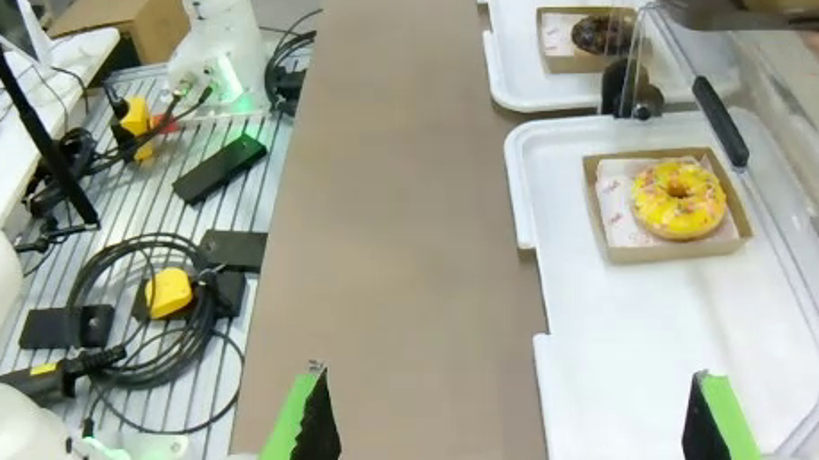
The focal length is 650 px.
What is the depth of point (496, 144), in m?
0.73
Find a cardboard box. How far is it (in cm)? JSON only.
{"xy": [564, 54], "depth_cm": 81.2}
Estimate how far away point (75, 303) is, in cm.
75.5
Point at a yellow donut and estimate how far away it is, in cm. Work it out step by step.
Position in the image: (678, 195)
Endpoints: (632, 200), (725, 200)
Span in the image = 725 - 632 = 93 px
Actual span ≈ 9.3 cm
Depth = focal length · actual span / span in the image = 650 · 9.3 / 93 = 65.0 cm
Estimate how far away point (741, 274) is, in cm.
57.2
